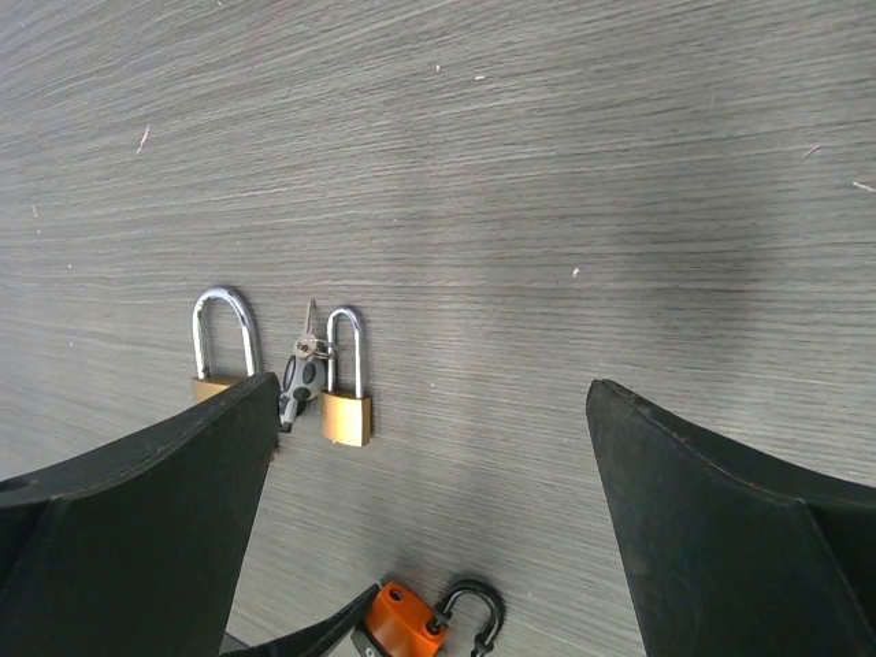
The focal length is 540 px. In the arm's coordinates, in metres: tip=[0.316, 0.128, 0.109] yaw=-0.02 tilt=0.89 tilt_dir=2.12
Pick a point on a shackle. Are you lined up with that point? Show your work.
Shackle: at (345, 311)
Spot straight below the gripper: (555, 341)
Error right in the picture ~ -0.113 m
Error up in the picture ~ 0.004 m
Picture right, in the arm's axes = (cos(yaw), sin(yaw)) = (cos(-0.02), sin(-0.02)) = (1.000, -0.020)
Picture up, in the arm's axes = (-sin(yaw), cos(yaw)) = (0.020, 1.000)
Move = error right * picture right + error up * picture up = -0.113 * (1.000, -0.020) + 0.004 * (0.020, 1.000) = (-0.113, 0.006) m
Goal = tip + move = (0.316, 0.128) + (-0.113, 0.006) = (0.203, 0.134) m
Distance to move = sqrt((-0.113)**2 + 0.006**2) = 0.113 m
Lined up (within 0.02 m)? 0.113 >= 0.02, so no
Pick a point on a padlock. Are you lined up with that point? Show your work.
Padlock: at (345, 411)
Spot straight below the gripper: (555, 341)
Error right in the picture ~ -0.110 m
Error up in the picture ~ -0.048 m
Picture right, in the arm's axes = (cos(yaw), sin(yaw)) = (cos(-0.02), sin(-0.02)) = (1.000, -0.020)
Picture up, in the arm's axes = (-sin(yaw), cos(yaw)) = (0.020, 1.000)
Move = error right * picture right + error up * picture up = -0.110 * (1.000, -0.020) + (-0.048) * (0.020, 1.000) = (-0.111, -0.046) m
Goal = tip + move = (0.316, 0.128) + (-0.111, -0.046) = (0.205, 0.082) m
Distance to move = sqrt((-0.111)**2 + (-0.046)**2) = 0.120 m
Lined up (within 0.02 m)? 0.120 >= 0.02, so no
